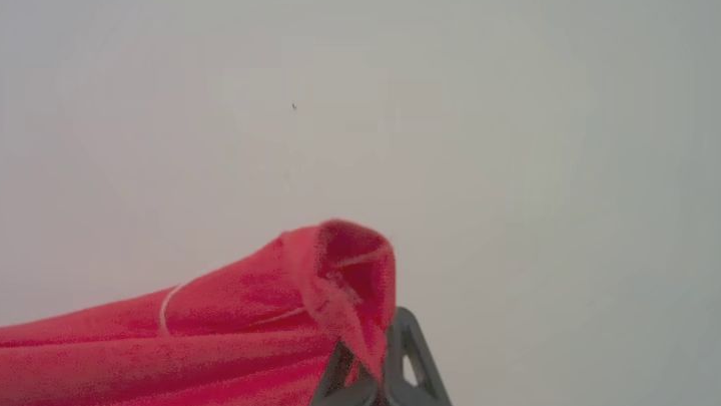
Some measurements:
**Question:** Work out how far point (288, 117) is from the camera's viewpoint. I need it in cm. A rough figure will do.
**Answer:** Its depth is about 40 cm.

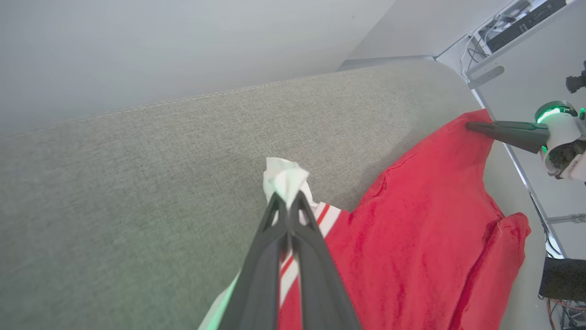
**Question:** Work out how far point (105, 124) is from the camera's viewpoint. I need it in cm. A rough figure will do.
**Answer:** Its depth is about 17 cm.

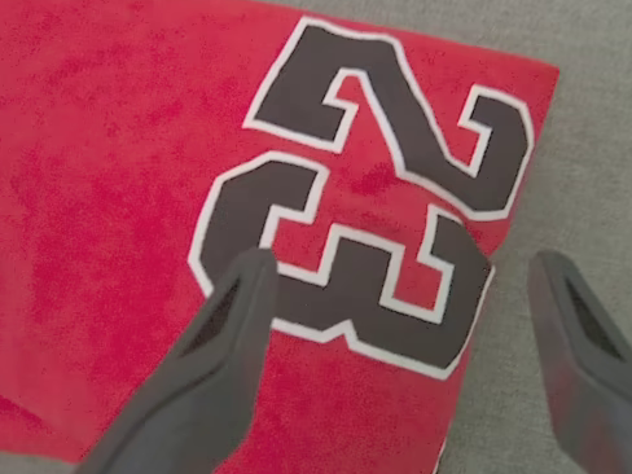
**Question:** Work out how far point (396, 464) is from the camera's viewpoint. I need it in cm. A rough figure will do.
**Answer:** Its depth is about 17 cm.

